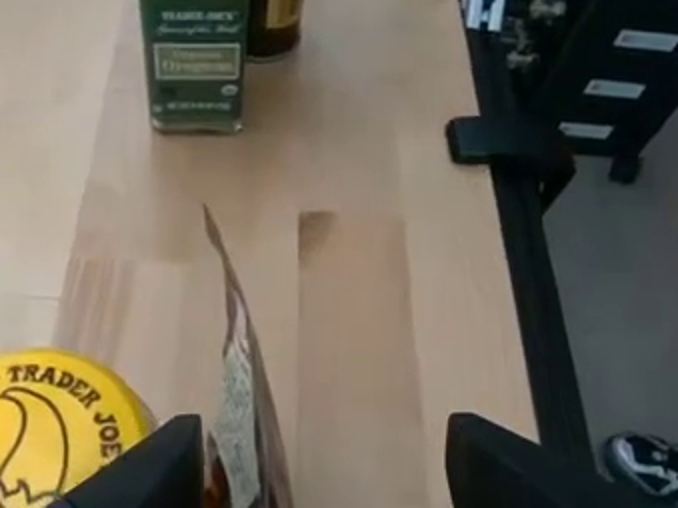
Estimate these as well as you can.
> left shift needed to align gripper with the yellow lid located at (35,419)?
yes
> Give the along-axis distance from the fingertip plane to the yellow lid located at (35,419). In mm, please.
12
